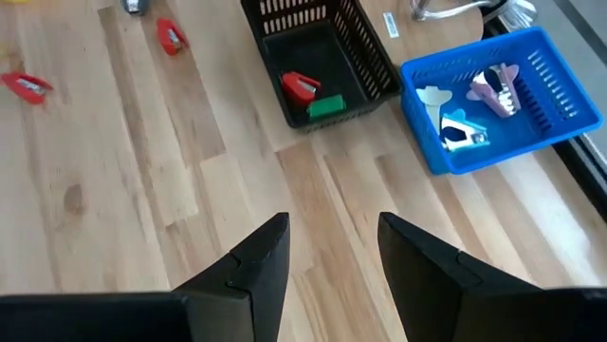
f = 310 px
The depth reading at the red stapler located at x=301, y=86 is 12.5 inches.
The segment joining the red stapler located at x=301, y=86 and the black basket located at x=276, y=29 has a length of 3.3 inches.
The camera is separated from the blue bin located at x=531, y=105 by 12.6 inches.
